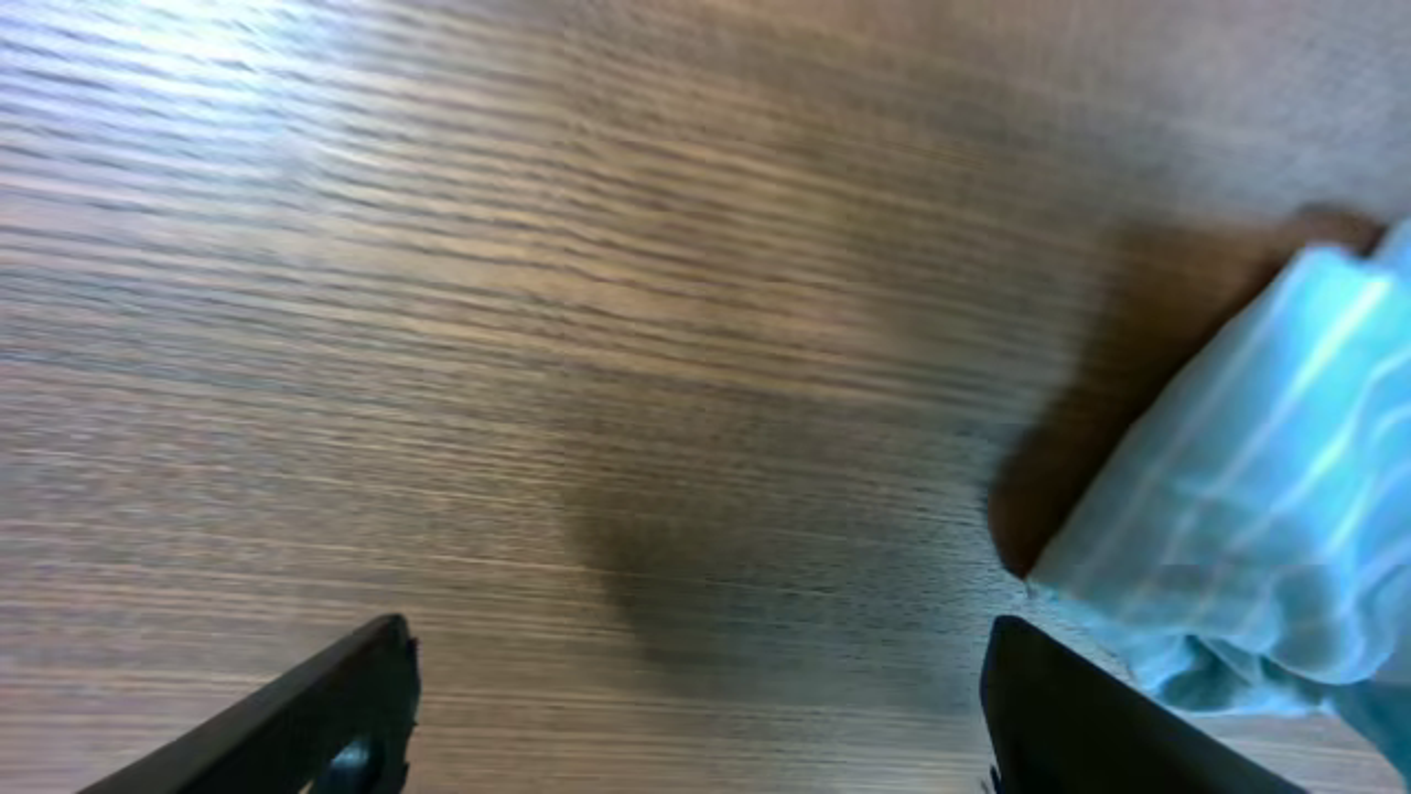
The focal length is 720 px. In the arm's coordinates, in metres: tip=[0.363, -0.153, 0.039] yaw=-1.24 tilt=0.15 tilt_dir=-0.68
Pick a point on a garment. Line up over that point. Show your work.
Garment: pixel (1226, 559)
Going straight down, the gripper lands at: (670, 474)
Offset right in the picture ≈ 0.113 m
Offset up in the picture ≈ -0.016 m
Picture right, in the arm's axes = (cos(yaw), sin(yaw)) = (cos(-1.24), sin(-1.24)) = (0.325, -0.946)
Picture up, in the arm's axes = (-sin(yaw), cos(yaw)) = (0.946, 0.325)
Move = offset right × picture right + offset up × picture up = 0.113 × (0.325, -0.946) + (-0.016) × (0.946, 0.325) = (0.022, -0.112) m
Target = tip + move = (0.363, -0.153) + (0.022, -0.112) = (0.385, -0.265) m
Distance to move = √(0.022² + (-0.112)²) = 0.114 m
Lined up already (within 0.02 m)? 0.114 ≥ 0.02, so no
